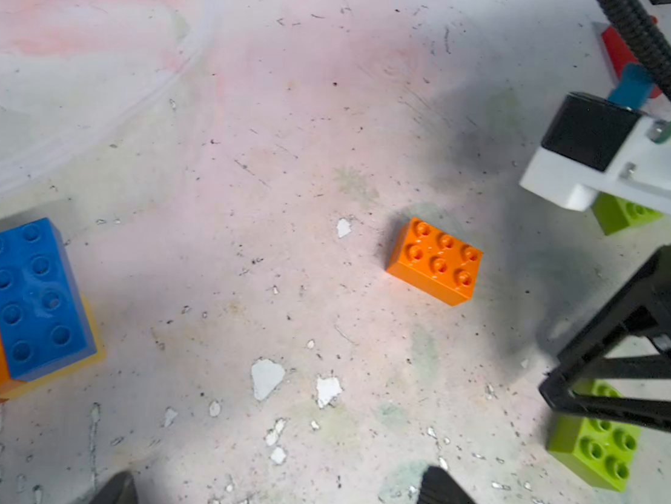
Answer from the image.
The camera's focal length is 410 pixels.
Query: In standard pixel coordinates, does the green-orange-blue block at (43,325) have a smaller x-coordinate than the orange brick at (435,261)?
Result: Yes.
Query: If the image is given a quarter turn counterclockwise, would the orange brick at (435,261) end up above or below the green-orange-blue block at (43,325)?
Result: Above.
